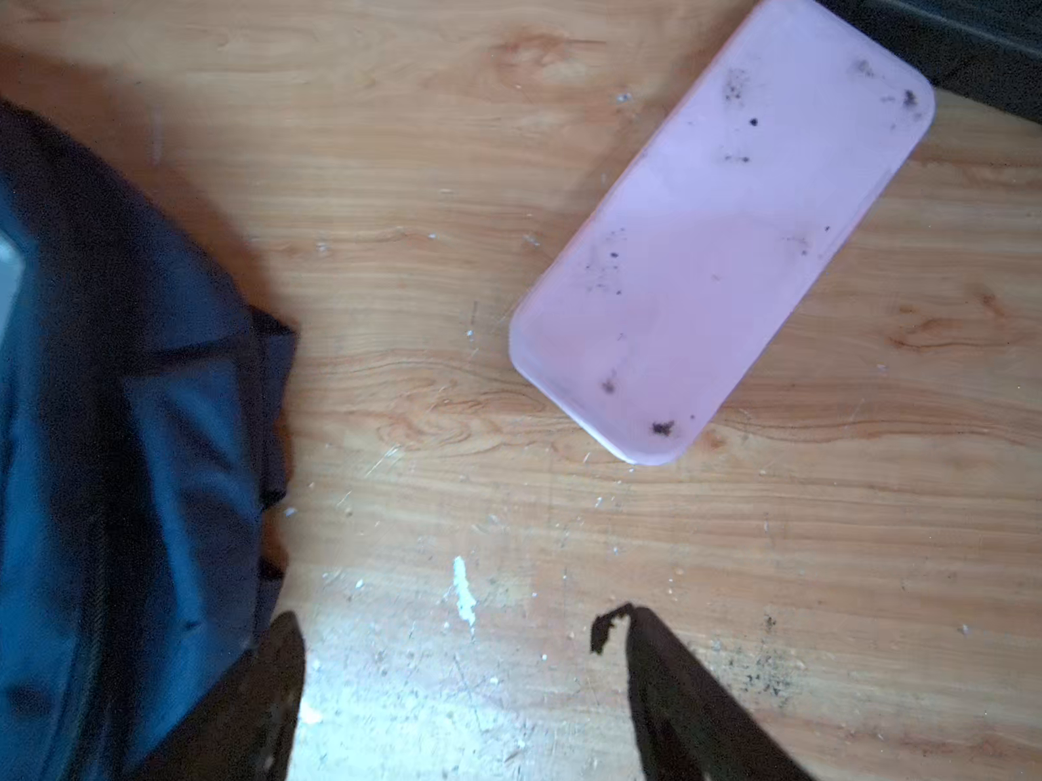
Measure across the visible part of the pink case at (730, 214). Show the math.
Physical size ≈ 20.5 cm
Edges: (572, 416), (868, 39)
Apparent size = sqrt((868 - 572)^2 + (416 - 39)^2) = 479 px
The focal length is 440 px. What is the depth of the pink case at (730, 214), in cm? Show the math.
Distance from the camera = focal length * physical size / apparent size = 440 * 20.5 / 479 = 18.8 cm
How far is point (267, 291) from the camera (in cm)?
23.1
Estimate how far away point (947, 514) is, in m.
0.197
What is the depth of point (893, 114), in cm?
19.1
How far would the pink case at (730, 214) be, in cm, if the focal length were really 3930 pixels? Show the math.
Distance from the camera = focal length * physical size / apparent size = 3930 * 20.5 / 479 = 168.2 cm
